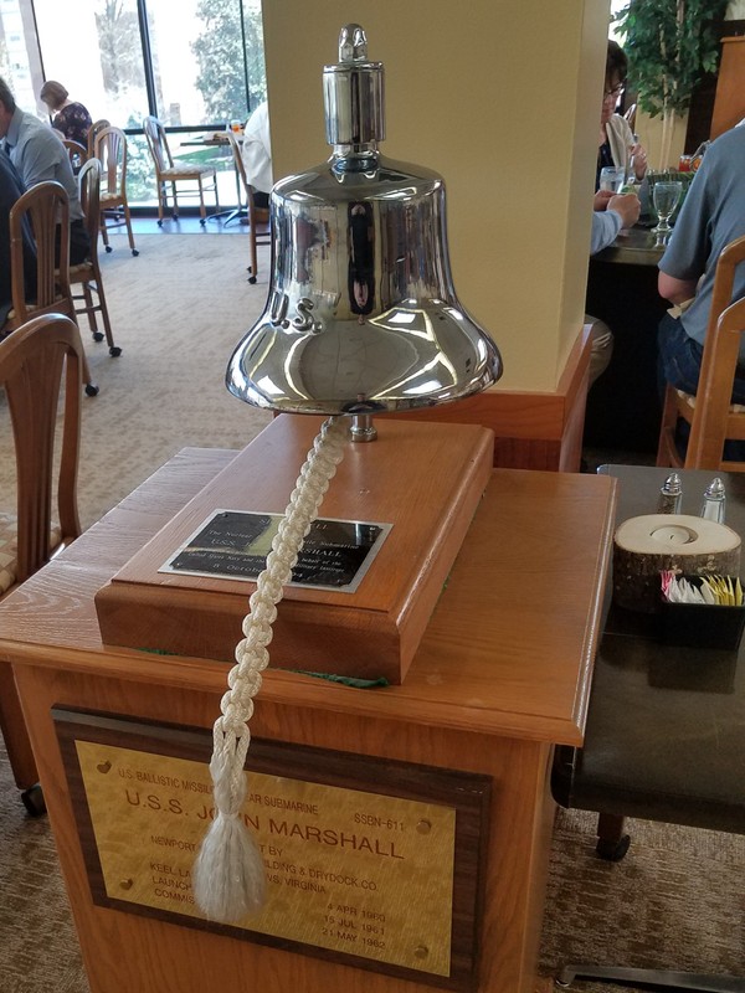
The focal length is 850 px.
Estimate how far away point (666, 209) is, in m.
2.346
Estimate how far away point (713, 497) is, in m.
0.952
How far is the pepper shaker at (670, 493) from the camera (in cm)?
97.2
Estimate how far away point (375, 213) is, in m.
0.533
